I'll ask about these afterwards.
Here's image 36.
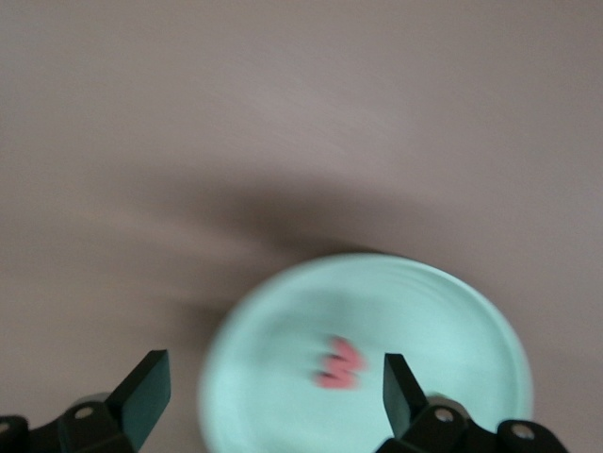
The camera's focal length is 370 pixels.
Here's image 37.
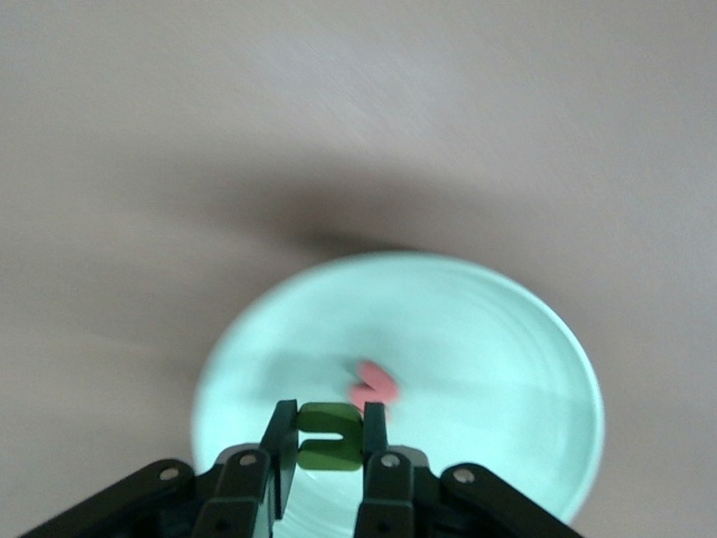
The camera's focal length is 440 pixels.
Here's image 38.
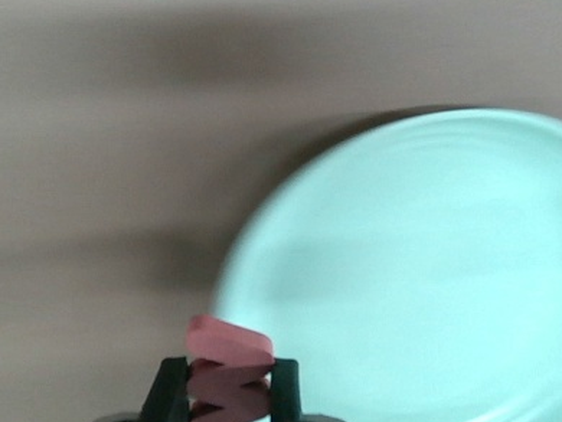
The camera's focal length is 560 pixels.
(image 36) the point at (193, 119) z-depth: 22.1 cm.
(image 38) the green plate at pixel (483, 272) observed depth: 26.1 cm.
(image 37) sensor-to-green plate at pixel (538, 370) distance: 21.9 cm.
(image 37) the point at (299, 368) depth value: 22.3 cm.
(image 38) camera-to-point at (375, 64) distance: 22.5 cm.
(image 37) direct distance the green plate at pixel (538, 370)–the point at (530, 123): 12.0 cm.
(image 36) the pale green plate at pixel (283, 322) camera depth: 23.5 cm.
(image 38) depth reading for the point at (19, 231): 24.1 cm.
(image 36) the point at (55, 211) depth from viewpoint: 23.3 cm.
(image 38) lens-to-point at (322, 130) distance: 23.4 cm.
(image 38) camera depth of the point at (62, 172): 23.2 cm.
